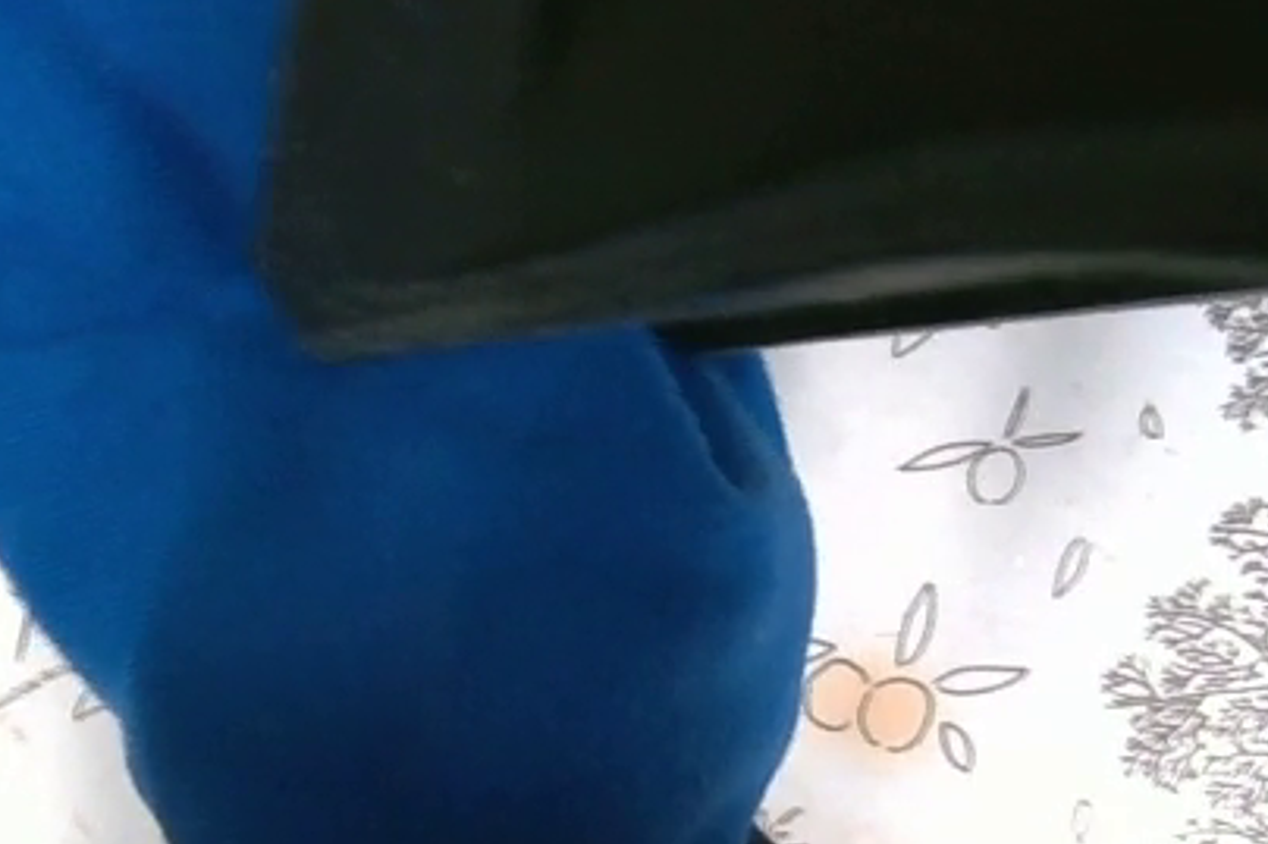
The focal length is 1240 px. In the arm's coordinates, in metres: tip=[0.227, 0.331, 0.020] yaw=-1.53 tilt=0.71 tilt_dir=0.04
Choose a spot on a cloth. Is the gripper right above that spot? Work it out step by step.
Cloth: at (444, 632)
Where the gripper would land: (513, 765)
Error right in the picture ≈ -0.004 m
Error up in the picture ≈ 0.027 m
Picture right, in the arm's axes = (cos(yaw), sin(yaw)) = (cos(-1.53), sin(-1.53)) = (0.041, -0.999)
Picture up, in the arm's axes = (-sin(yaw), cos(yaw)) = (0.999, 0.041)
Move = error right × picture right + error up × picture up = -0.004 × (0.041, -0.999) + 0.027 × (0.999, 0.041) = (0.027, 0.005) m
New position = tip + move = (0.227, 0.331) + (0.027, 0.005) = (0.254, 0.336) m
Length of the move = √(0.027² + 0.005²) = 0.027 m
Lined up (within 0.02 m)? 0.027 ≥ 0.02, so no
